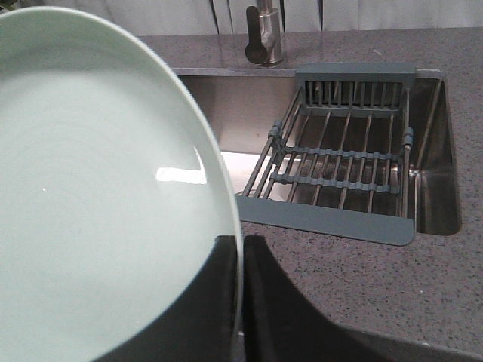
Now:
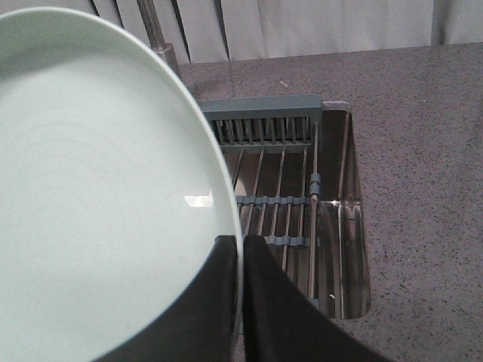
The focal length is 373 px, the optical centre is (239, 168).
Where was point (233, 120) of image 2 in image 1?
[324, 82]
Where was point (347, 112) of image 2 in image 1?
[440, 81]
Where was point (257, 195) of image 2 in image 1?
[344, 149]
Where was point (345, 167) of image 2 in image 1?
[432, 131]
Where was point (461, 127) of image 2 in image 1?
out of view
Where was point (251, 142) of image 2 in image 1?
[339, 105]
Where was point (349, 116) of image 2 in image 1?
[442, 84]
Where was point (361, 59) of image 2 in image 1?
[456, 35]
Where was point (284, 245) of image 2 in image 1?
[370, 190]
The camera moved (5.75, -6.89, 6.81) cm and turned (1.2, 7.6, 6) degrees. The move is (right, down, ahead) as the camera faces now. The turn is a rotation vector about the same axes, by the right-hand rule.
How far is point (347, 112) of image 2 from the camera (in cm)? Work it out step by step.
In image 1: (440, 81)
Lens distortion: small
With the camera's turn undone = (440, 81) rotated by (-1.2, -7.6, -6) degrees = (370, 77)
Disparity in y = 77 - 112 = -35 px
Pixels from centre = 77 - 168 = -91 px
Depth = (focal length × move down - pixels from centre × move ahead) / disparity = (373 × (-6.89) - (-91) × 6.81) / (-35) = (-2569.97 - (-619.71)) / (-35) = -1950.26 / (-35) = 55.7 cm
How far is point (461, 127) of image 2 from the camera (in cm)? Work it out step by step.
In image 1: out of view, so can't triangulate
Depth ≈ 46.7 cm
